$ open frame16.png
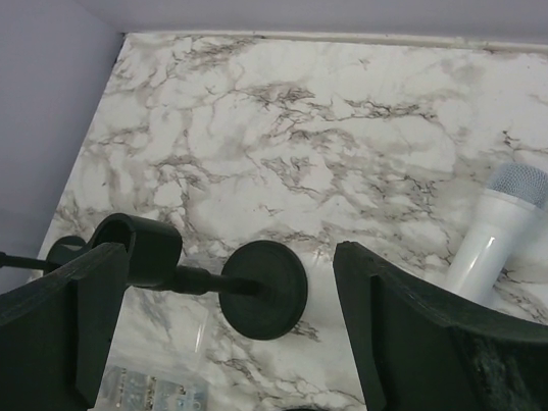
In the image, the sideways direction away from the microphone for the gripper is left.
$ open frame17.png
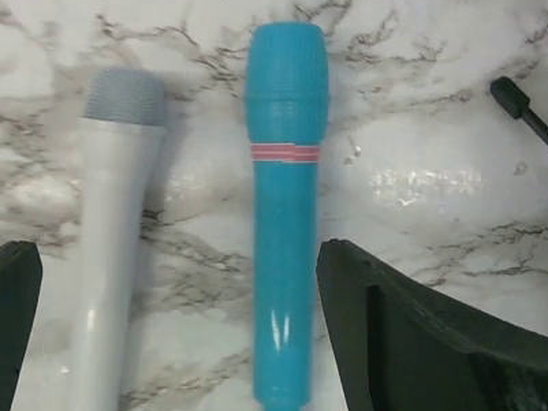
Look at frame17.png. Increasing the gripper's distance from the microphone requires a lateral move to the right.
